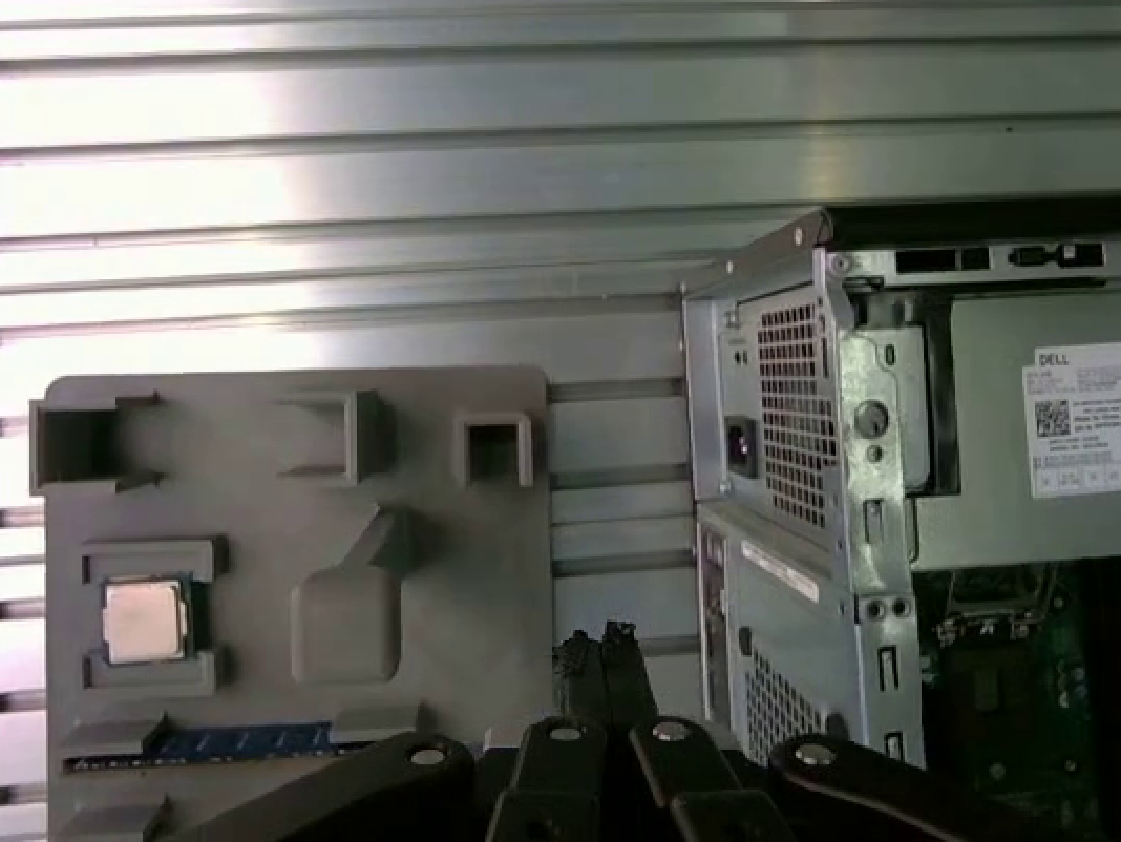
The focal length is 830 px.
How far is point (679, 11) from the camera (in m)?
0.394
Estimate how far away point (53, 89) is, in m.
0.370
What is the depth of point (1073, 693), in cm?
37.9
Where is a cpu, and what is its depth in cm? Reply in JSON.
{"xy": [147, 620], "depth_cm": 34.5}
